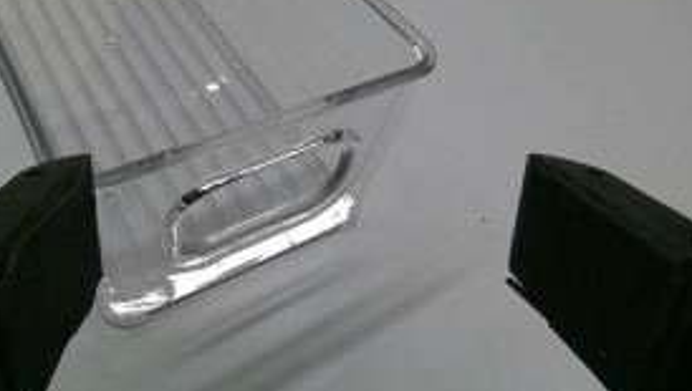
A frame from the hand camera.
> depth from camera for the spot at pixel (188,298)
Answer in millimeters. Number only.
167
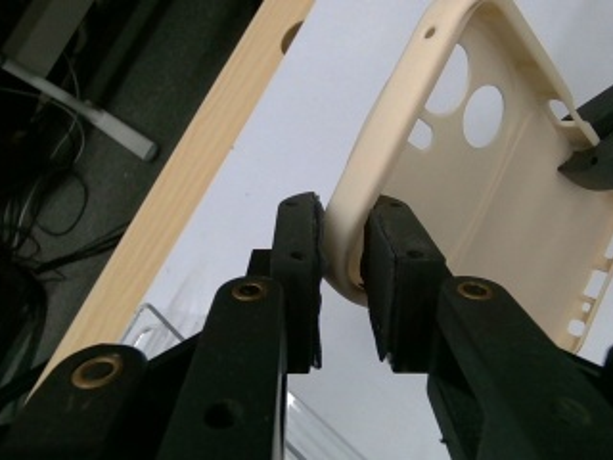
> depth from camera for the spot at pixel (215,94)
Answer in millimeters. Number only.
495
